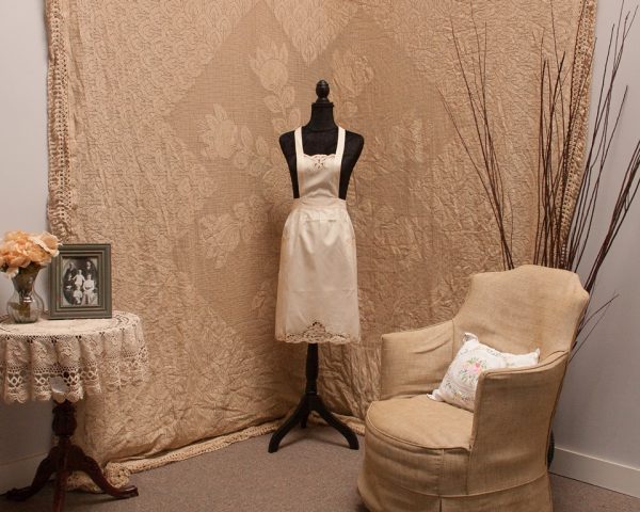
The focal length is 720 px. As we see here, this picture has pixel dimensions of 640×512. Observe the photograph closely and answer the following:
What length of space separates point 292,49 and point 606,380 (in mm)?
1967

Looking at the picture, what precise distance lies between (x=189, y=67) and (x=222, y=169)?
1.44 feet

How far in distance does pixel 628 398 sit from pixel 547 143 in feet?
3.31

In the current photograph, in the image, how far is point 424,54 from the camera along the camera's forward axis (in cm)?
314

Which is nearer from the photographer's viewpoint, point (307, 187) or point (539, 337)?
point (539, 337)

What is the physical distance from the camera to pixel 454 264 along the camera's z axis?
3.09m

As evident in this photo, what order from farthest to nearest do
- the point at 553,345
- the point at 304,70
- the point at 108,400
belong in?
the point at 304,70, the point at 108,400, the point at 553,345

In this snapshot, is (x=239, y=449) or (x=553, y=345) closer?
(x=553, y=345)

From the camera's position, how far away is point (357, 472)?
9.41 feet

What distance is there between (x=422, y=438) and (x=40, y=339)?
1194mm

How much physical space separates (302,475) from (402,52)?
187 centimetres

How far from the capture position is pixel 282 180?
10.9ft

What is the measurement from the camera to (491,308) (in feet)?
8.64

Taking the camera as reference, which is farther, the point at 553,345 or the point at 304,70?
the point at 304,70

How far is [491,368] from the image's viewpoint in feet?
7.81

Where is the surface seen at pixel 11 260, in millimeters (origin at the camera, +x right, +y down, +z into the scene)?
(-980, 15, 2271)

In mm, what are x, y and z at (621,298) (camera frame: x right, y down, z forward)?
(1133, 158, 2691)

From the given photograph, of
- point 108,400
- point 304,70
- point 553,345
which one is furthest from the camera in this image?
point 304,70

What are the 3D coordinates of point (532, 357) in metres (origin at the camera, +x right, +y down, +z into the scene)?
(0.71, 0.34, 2.39)

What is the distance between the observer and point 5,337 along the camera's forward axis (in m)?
2.17

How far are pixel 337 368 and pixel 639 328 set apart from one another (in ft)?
4.54

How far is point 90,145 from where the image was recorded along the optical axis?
2680 millimetres

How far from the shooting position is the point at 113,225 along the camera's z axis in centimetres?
277
